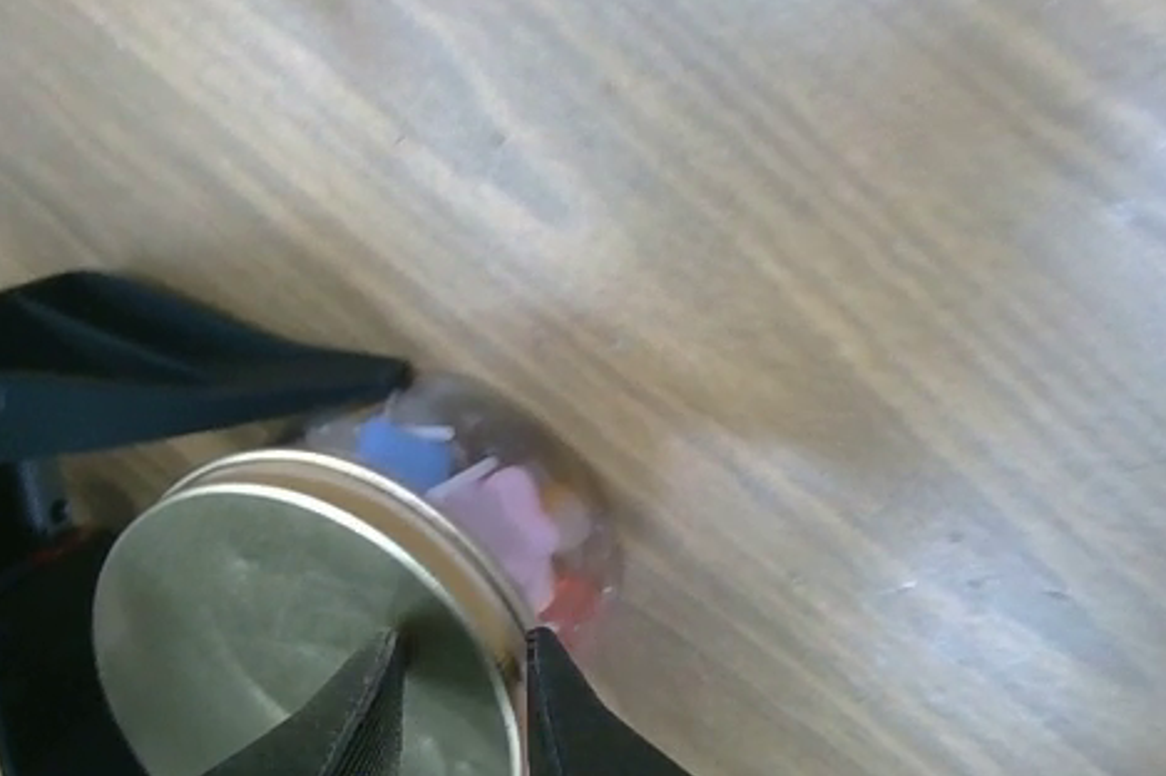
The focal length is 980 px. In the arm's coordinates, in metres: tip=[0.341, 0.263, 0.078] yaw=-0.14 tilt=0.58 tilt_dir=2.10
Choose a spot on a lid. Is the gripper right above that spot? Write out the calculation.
Lid: pixel (277, 560)
Where the gripper would land: (461, 646)
Gap right in the image ≈ -0.031 m
Gap up in the image ≈ 0.011 m
Image right, in the arm's axes = (cos(yaw), sin(yaw)) = (cos(-0.14), sin(-0.14)) = (0.990, -0.140)
Image up, in the arm's axes = (-sin(yaw), cos(yaw)) = (0.140, 0.990)
Move = gap right · image right + gap up · image up = -0.031 · (0.990, -0.140) + 0.011 · (0.140, 0.990) = (-0.029, 0.015) m
Target = tip + move = (0.341, 0.263) + (-0.029, 0.015) = (0.312, 0.278) m
Length of the move = √((-0.029)² + 0.015²) = 0.033 m
Lined up (within 0.02 m)? 0.033 ≥ 0.02, so no
